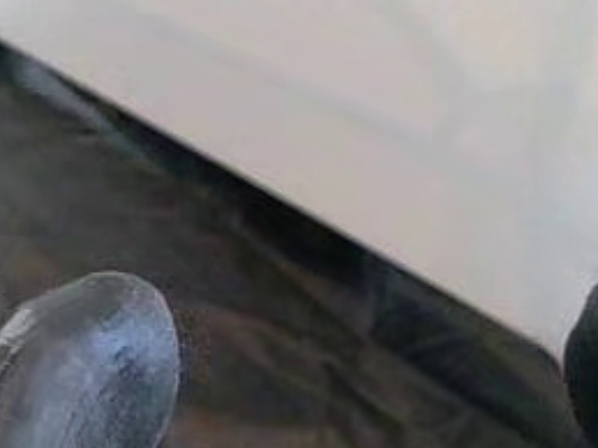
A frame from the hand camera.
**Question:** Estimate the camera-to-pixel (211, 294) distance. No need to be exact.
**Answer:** 0.35 meters

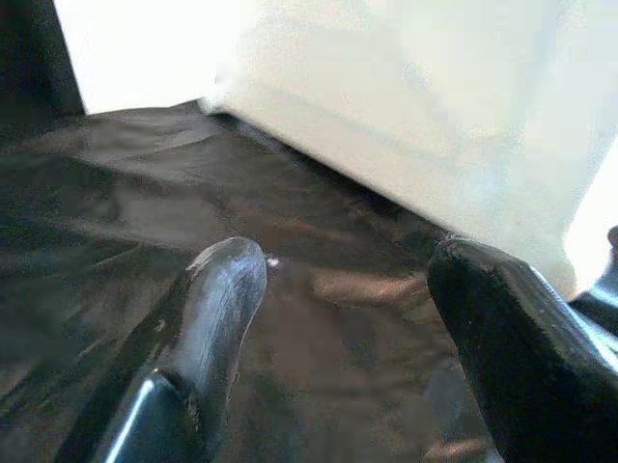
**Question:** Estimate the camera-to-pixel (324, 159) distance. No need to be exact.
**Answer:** 0.41 meters

